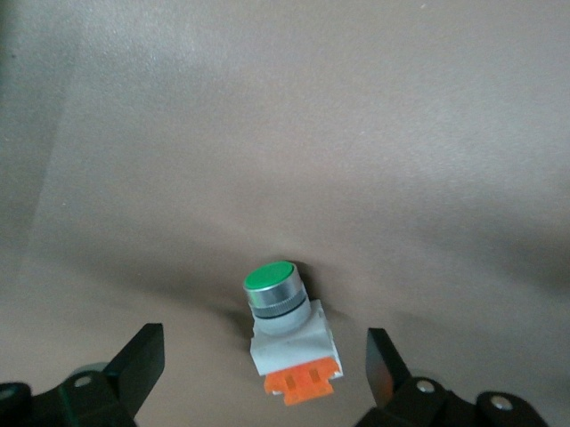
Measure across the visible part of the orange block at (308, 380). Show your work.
Actual span ~ 3.2 cm
Endpoints: (267, 392), (334, 373)
Span in the image = sqrt((334 - 267)**2 + (392 - 373)**2) = 70 px
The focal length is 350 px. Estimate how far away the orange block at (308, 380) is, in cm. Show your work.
Depth = focal length * actual span / span in the image = 350 * 3.2 / 70 = 16.0 cm
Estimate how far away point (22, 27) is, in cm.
14.7
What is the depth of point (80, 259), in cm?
17.2
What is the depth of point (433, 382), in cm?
10.8
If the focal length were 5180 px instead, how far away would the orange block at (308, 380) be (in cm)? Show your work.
Depth = focal length * actual span / span in the image = 5180 * 3.2 / 70 = 236.8 cm
